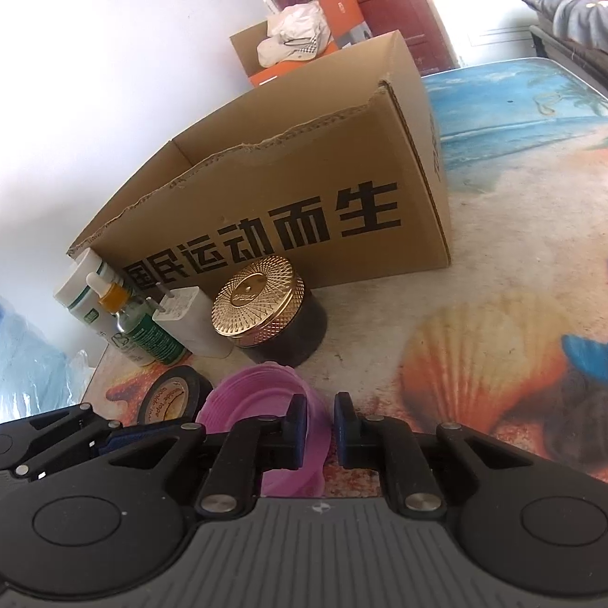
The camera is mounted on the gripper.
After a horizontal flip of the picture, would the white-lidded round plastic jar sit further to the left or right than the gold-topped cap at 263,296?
right

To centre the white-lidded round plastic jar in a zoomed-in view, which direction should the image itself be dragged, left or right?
right

